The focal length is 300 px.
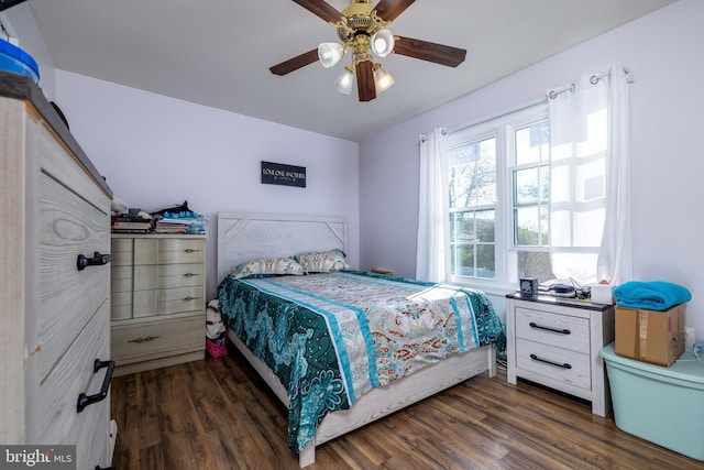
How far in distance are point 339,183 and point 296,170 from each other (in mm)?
726

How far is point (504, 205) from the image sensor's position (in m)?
2.80

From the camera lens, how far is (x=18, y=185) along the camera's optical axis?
367 mm

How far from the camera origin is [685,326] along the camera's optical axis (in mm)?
1849

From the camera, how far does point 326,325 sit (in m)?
1.57

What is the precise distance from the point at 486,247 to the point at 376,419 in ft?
6.41

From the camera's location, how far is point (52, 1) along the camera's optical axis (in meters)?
1.85

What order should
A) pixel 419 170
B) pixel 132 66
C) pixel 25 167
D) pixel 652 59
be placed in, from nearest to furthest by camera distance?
pixel 25 167 → pixel 652 59 → pixel 132 66 → pixel 419 170

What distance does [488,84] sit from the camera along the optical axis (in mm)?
2865

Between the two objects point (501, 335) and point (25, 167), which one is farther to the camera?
point (501, 335)

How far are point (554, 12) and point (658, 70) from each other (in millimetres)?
774

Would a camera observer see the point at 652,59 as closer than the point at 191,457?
No

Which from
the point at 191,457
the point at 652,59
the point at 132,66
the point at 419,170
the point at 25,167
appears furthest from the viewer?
the point at 419,170

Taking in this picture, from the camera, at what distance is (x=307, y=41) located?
7.36 feet

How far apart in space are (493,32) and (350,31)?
1.19 metres

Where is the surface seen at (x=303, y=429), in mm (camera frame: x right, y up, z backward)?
(-230, -913, -1397)

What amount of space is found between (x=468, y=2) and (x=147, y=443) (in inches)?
125

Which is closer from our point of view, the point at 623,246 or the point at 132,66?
the point at 623,246

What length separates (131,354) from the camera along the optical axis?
2453 millimetres

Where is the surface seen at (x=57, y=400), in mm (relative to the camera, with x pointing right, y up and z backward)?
(-510, -286, -516)

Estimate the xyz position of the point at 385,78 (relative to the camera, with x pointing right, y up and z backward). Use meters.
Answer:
(0.22, 1.02, -1.95)

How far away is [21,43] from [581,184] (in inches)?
149

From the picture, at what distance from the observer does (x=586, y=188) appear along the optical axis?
2.20m
